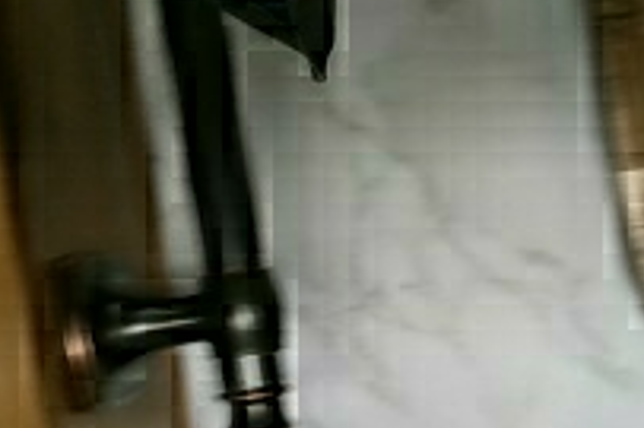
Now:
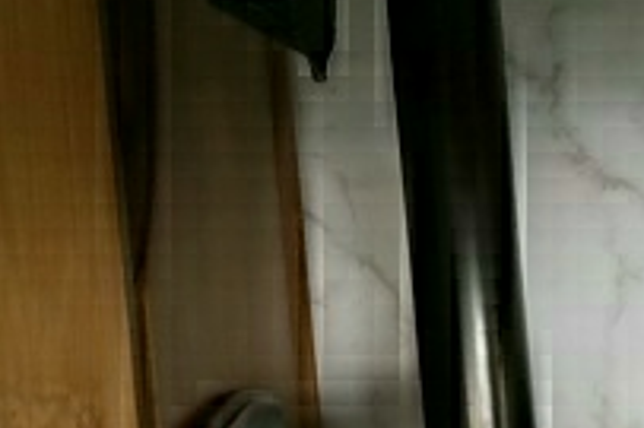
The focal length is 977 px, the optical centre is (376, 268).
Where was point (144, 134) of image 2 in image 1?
[16, 92]
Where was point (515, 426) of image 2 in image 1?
[249, 257]
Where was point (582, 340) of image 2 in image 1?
[339, 233]
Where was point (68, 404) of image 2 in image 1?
out of view
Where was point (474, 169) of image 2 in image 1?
[218, 109]
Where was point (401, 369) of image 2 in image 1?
hidden
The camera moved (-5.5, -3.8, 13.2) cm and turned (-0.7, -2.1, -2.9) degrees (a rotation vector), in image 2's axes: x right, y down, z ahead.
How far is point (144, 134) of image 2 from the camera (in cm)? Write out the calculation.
In image 1: (16, 92)
Lens distortion: small
With the camera's turn undone = (16, 92) rotated by (0.7, 2.1, 2.9) degrees = (65, 65)
Shift in x = 65 − 144 = -79 px
Pixels from centre = 65 − 376 = -311 px
Depth = (focal length × move right − pixels from centre × move ahead) ÷ shift = (977 × (-5.5) − (-311) × 13.2) ÷ (-79) = (-5373.5 − (-4105.2)) ÷ (-79) = -1268.3 ÷ (-79) = 16.1 cm
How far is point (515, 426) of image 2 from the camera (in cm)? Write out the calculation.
In image 1: (249, 257)
Lens distortion: small
With the camera's turn undone = (249, 257) rotated by (0.7, 2.1, 2.9) degrees = (286, 240)
Shift in x = 286 − 515 = -229 px
Pixels from centre = 286 − 376 = -90 px
Depth = (focal length × move right − pixels from centre × move ahead) ÷ shift = (977 × (-5.5) − (-90) × 13.2) ÷ (-229) = (-5373.5 − (-1188)) ÷ (-229) = -4185.5 ÷ (-229) = 18.3 cm
